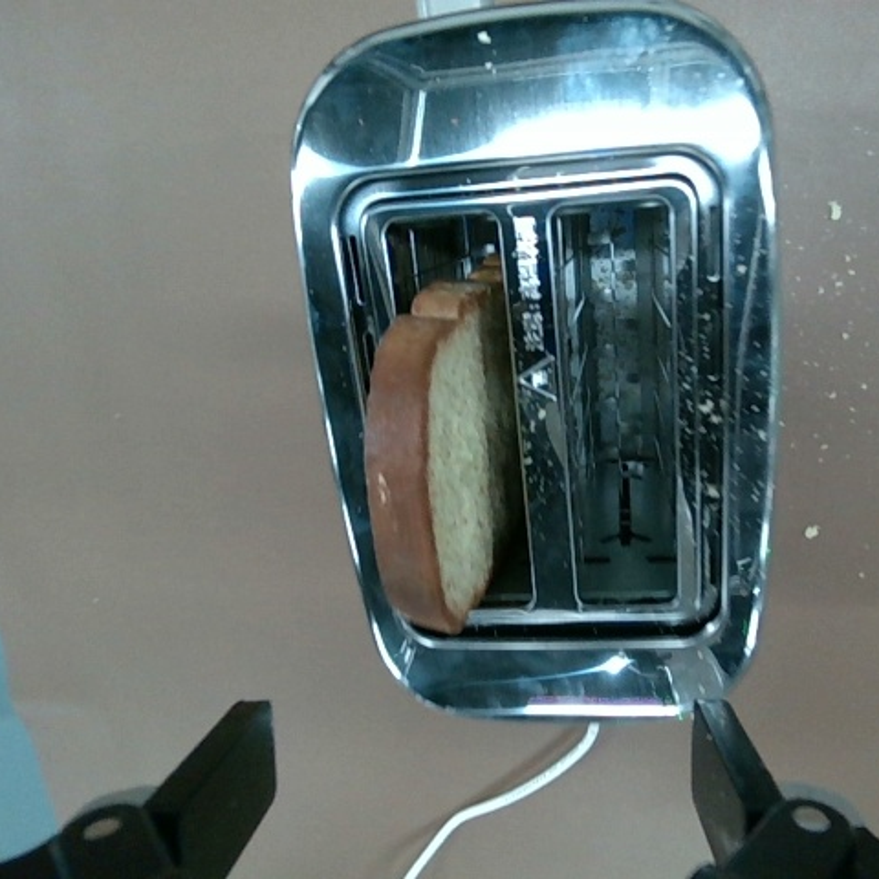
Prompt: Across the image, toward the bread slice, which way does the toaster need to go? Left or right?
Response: left

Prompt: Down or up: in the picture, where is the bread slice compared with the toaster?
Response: down

